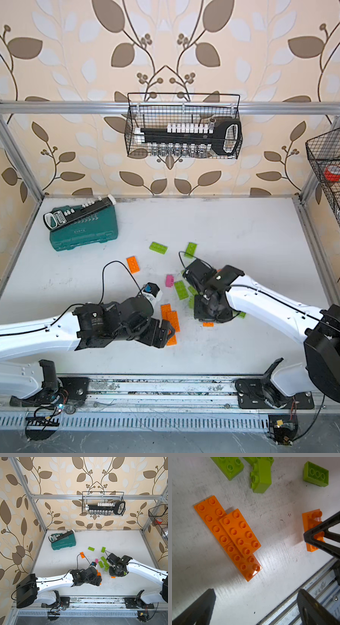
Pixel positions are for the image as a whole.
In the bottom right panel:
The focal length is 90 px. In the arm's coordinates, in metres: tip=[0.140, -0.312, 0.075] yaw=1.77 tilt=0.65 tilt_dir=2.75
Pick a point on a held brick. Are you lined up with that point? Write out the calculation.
Held brick: at (311, 522)
Where the gripper would land if lowered vertically: (241, 576)
Offset right in the picture ~ 0.122 m
Offset up in the picture ~ 0.085 m
Picture right, in the arm's axes = (cos(yaw), sin(yaw)) = (cos(1.77), sin(1.77)) = (-0.198, 0.980)
Picture up, in the arm's axes = (-sin(yaw), cos(yaw)) = (-0.980, -0.198)
Move = offset right * picture right + offset up * picture up = 0.122 * (-0.198, 0.980) + 0.085 * (-0.980, -0.198) = (-0.107, 0.103) m
New position = tip + move = (0.140, -0.312) + (-0.107, 0.103) = (0.033, -0.209) m
Length of the move = sqrt((-0.107)**2 + 0.103**2) = 0.149 m
Lined up (within 0.02 m)? 0.149 >= 0.02, so no
